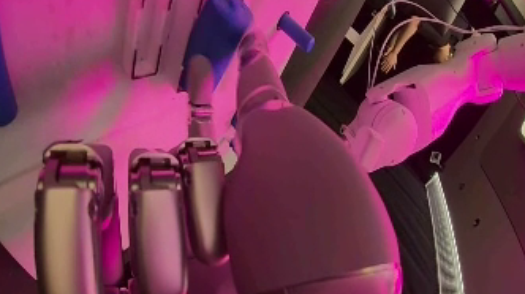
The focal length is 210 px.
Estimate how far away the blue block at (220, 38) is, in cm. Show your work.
Physical size ≈ 2.9 cm
Opposite edges: (193, 29), (238, 45)
Apparent size = √((238 - 193)² + (45 - 29)²) = 48 px
Depth = focal length × physical size / apparent size = 210 × 2.9 / 48 = 12.7 cm
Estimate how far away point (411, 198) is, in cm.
161.2
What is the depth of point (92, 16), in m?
0.091
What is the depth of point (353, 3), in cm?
46.9
